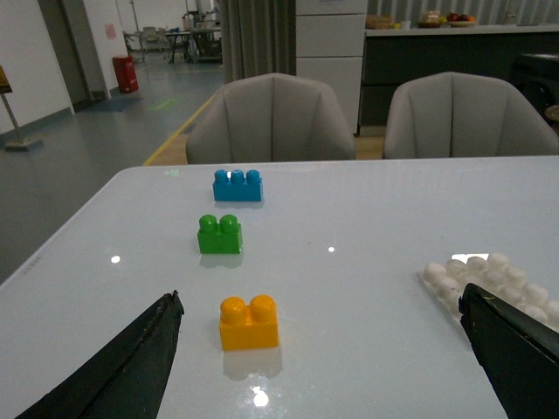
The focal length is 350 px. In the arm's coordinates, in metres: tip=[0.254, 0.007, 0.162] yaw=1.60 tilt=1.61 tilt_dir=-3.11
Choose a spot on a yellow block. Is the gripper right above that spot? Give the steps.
Yellow block: at (249, 322)
Spot straight below the gripper: below the image
Gap right in the image ≈ -0.036 m
Gap up in the image ≈ 0.197 m
Image right, in the arm's axes = (cos(yaw), sin(yaw)) = (cos(1.60), sin(1.60)) = (-0.029, 1.000)
Image up, in the arm's axes = (-sin(yaw), cos(yaw)) = (-1.000, -0.029)
Move = gap right × image right + gap up × image up = -0.036 × (-0.029, 1.000) + 0.197 × (-1.000, -0.029) = (-0.196, -0.042) m
New position = tip + move = (0.254, 0.007) + (-0.196, -0.042) = (0.058, -0.035) m
Length of the move = √((-0.196)² + (-0.042)²) = 0.200 m
Lined up (within 0.02 m)? 0.200 ≥ 0.02, so no
